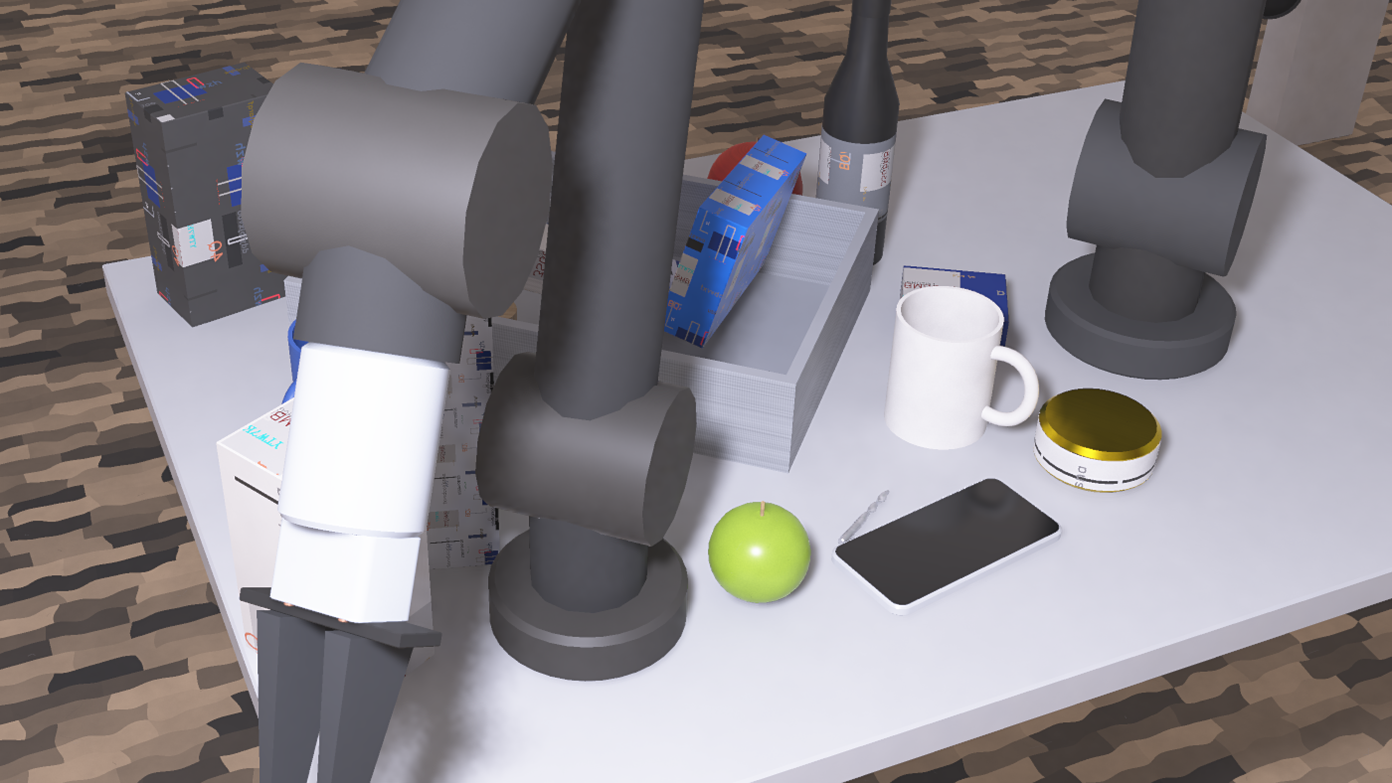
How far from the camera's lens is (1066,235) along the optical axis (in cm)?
150.6

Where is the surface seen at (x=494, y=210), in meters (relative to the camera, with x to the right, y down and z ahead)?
(-0.083, -0.075, 0.719)

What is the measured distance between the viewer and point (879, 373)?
4.333 ft

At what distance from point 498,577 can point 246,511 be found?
162mm

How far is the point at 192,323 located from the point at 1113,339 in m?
0.698

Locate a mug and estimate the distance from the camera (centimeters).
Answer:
[949, 372], 120.5 centimeters

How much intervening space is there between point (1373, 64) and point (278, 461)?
3.009 meters

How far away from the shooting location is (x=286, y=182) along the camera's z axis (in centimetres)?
71.2

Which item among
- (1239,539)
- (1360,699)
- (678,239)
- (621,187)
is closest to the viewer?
(621,187)

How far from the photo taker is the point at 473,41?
0.735 meters

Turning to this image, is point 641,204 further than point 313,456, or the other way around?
point 641,204

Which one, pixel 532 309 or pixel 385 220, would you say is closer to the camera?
pixel 385 220

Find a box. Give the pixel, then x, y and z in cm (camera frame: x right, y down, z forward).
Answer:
(200, 191), at (-36.4, -14.7, 128.5)

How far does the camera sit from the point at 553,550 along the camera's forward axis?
1017 mm

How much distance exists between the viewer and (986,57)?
3394 millimetres

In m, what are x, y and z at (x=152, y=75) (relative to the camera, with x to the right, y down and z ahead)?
(-0.991, -0.577, 3.190)

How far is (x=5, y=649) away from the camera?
195.2 centimetres

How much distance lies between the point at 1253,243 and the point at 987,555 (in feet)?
1.728

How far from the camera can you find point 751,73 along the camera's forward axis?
10.803 feet
